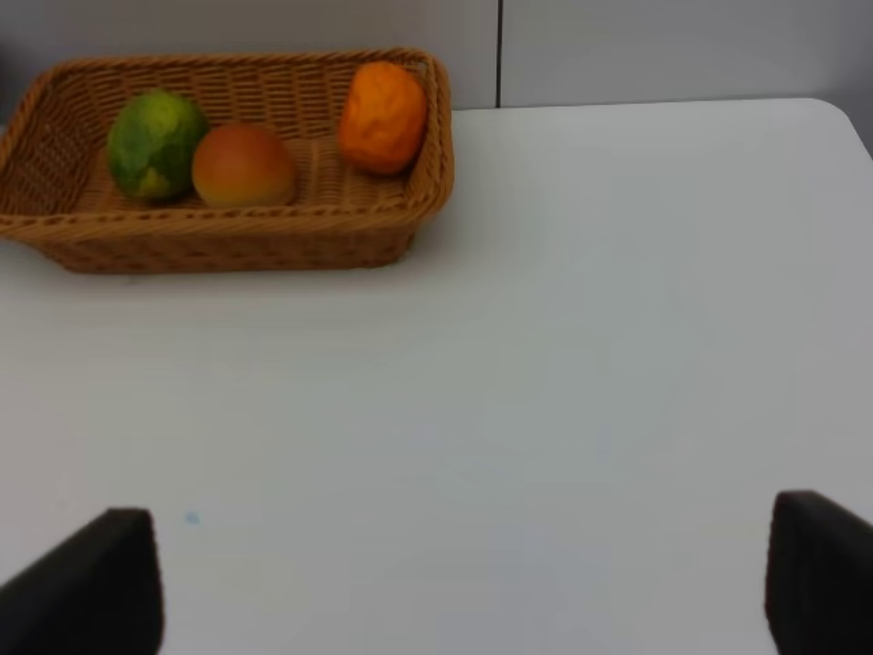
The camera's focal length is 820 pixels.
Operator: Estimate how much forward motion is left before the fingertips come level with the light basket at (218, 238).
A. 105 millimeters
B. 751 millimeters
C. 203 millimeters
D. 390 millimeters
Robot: D
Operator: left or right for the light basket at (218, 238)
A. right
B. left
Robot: B
